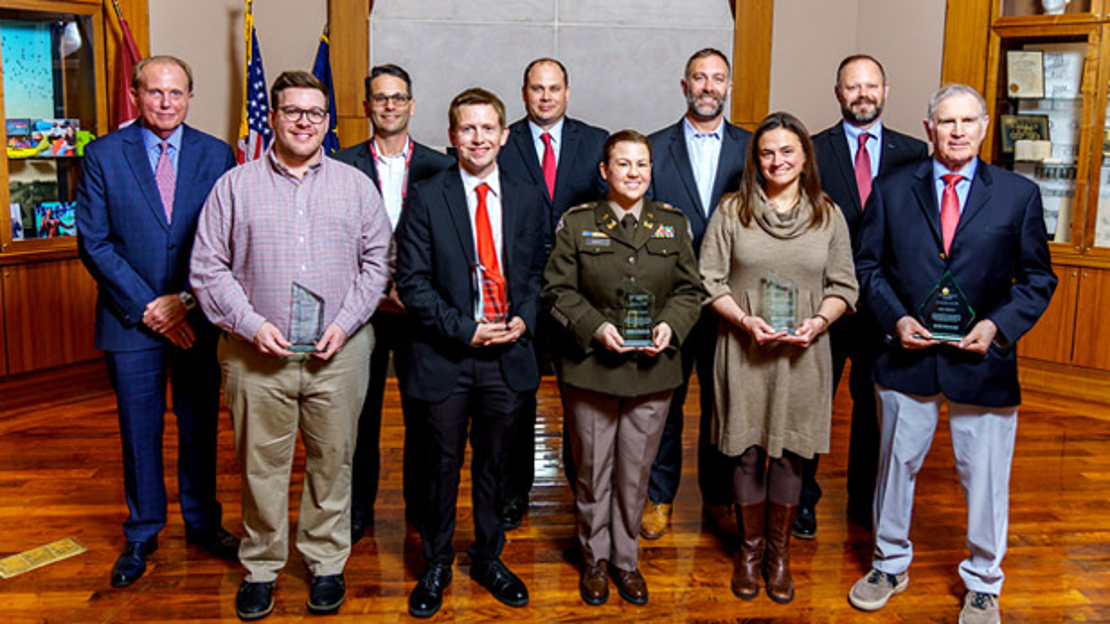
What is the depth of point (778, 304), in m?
2.922
